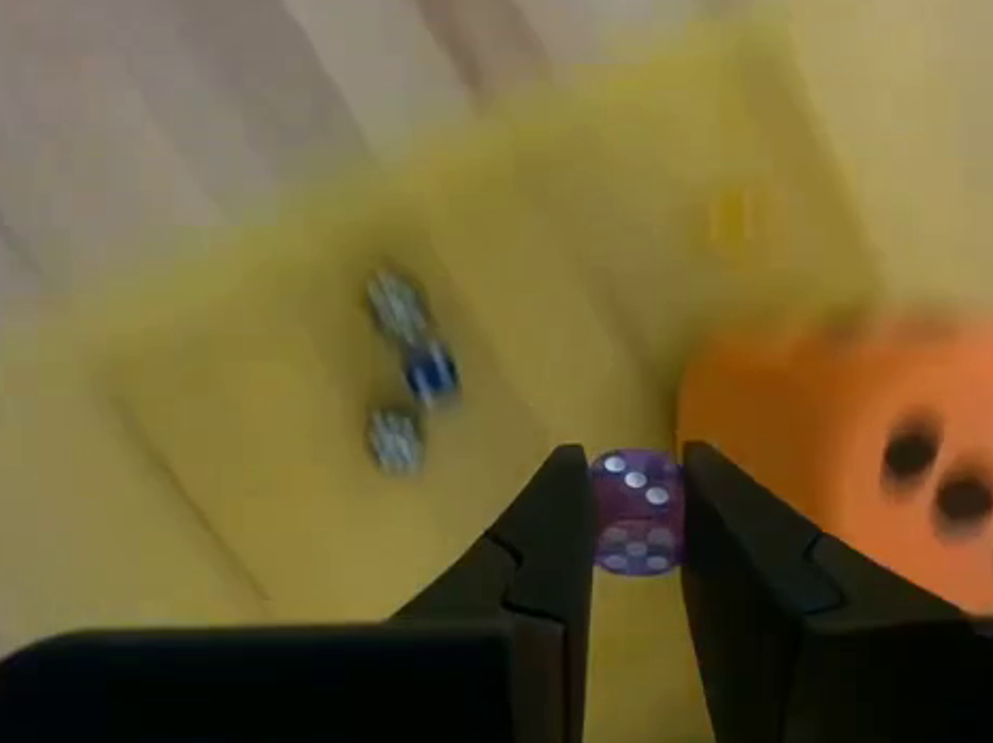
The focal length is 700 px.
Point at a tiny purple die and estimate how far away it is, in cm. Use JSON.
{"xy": [636, 516], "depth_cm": 9.7}
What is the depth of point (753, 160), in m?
0.228
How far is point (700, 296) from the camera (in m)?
0.228
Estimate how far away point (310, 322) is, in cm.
19.6
